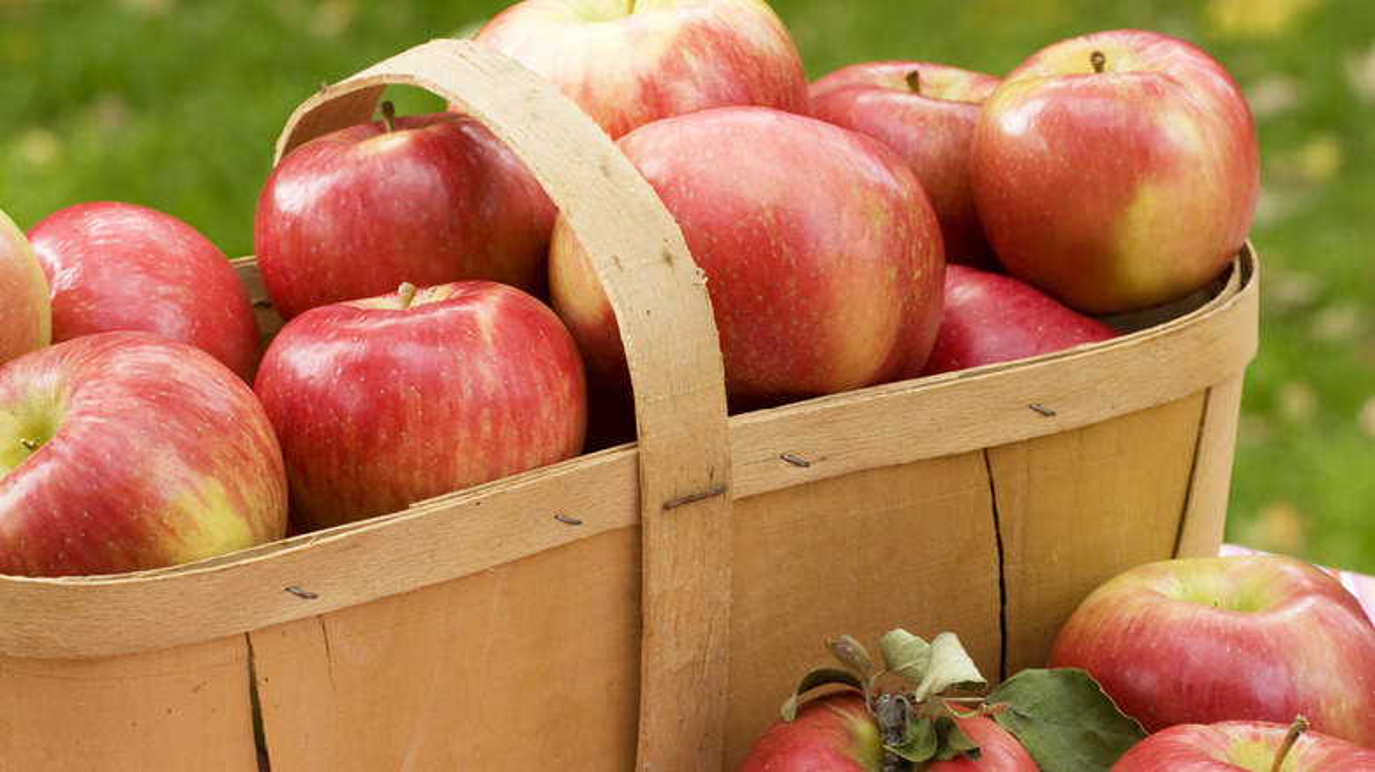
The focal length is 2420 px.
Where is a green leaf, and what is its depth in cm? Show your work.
Pixel: (817, 682)
Endpoints: (780, 711), (850, 672)
Size in pixels = sqrt((850 - 780)**2 + (711 - 672)**2) = 80 px
Physical size ~ 1.7 cm
Distance = focal length * physical size / size in pixels = 2420 * 1.7 / 80 = 51.4 cm
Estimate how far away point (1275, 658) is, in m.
0.53
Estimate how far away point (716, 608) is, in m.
0.53
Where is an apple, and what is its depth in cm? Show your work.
Pixel: (780, 252)
Endpoints: (557, 221), (942, 281)
Size in pixels = sqrt((942 - 557)**2 + (281 - 221)**2) = 390 px
Physical size ~ 8.8 cm
Distance = focal length * physical size / size in pixels = 2420 * 8.8 / 390 = 54.6 cm
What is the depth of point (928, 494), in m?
0.56
